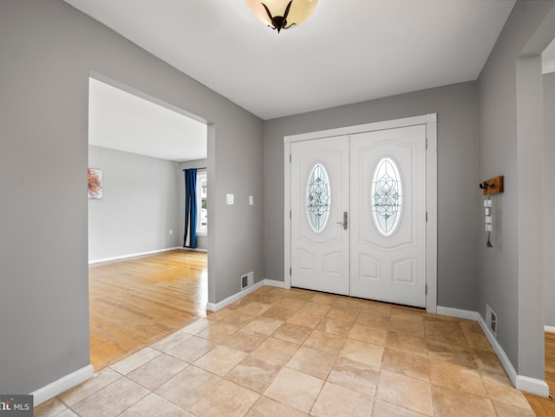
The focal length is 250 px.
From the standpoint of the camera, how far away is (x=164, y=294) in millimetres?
3457

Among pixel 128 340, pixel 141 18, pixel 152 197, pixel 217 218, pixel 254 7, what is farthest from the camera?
pixel 152 197

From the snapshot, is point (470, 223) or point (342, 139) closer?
point (470, 223)

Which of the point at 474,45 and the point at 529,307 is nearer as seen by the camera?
the point at 529,307

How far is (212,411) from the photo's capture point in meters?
1.45

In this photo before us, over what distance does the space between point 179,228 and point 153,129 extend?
382 centimetres

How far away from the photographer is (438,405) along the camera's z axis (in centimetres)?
149

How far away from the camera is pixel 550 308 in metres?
2.32

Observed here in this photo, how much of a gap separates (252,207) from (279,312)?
1.48m

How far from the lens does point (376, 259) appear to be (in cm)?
311

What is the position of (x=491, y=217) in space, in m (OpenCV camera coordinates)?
(1.83, 0.08, 2.10)

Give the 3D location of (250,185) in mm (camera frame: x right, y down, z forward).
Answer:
(-389, -336, 3534)

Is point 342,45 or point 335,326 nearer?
point 342,45

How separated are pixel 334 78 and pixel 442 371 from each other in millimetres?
2774

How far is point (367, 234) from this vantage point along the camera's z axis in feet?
10.4

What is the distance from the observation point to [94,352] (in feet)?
6.78

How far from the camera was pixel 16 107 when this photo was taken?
4.70ft

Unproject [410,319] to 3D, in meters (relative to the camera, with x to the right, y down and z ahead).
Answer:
(1.43, 1.20, 2.65)

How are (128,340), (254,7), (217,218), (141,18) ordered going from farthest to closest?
(217,218) > (128,340) > (141,18) > (254,7)

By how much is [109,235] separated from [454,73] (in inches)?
272

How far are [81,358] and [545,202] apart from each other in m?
4.09

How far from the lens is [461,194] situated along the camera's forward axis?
8.82ft

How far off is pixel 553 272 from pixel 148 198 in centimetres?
755
